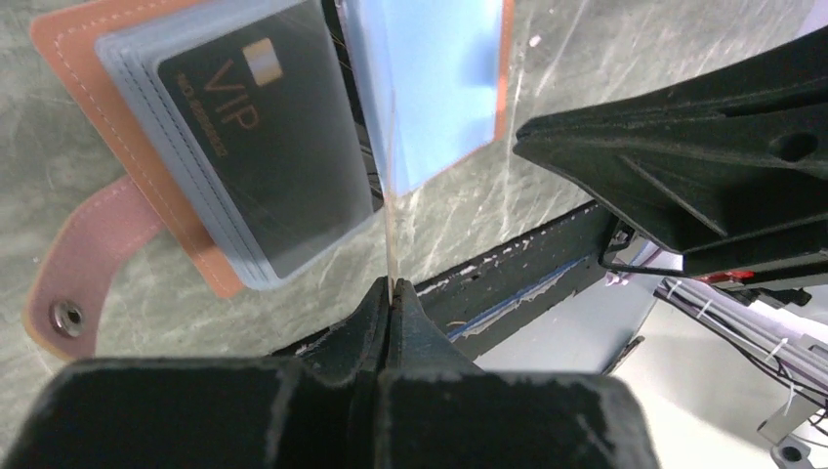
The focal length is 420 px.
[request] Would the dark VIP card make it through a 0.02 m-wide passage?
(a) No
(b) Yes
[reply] (a)
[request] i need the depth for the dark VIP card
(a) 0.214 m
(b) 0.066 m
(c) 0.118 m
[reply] (c)
